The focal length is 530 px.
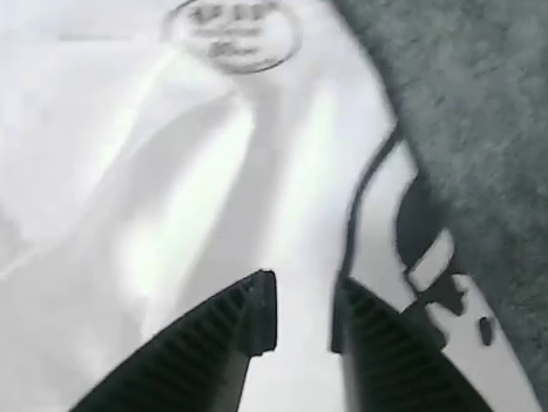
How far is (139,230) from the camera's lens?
0.587 feet

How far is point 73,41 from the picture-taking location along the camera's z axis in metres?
0.16

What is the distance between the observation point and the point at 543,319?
19.2 centimetres

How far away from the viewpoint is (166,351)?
0.10 metres

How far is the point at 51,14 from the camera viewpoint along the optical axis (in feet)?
0.52

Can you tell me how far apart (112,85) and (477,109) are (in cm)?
11.4

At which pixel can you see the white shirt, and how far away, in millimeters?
(103, 177), 173 millimeters

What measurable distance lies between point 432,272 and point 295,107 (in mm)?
76

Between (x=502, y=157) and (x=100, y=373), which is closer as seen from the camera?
(x=502, y=157)

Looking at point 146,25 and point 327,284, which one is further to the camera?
point 327,284

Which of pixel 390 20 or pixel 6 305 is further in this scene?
pixel 6 305

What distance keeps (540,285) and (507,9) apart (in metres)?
0.10

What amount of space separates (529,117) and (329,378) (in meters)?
0.12

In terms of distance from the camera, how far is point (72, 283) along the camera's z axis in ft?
0.61

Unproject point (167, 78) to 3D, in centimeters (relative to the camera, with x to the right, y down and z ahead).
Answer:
(-3.2, -3.9, 16.3)

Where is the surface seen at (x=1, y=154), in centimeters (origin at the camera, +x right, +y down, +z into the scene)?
(-8.4, -1.6, 17.1)

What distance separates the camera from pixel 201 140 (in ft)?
0.56

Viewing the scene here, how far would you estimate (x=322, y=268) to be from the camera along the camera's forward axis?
0.602ft
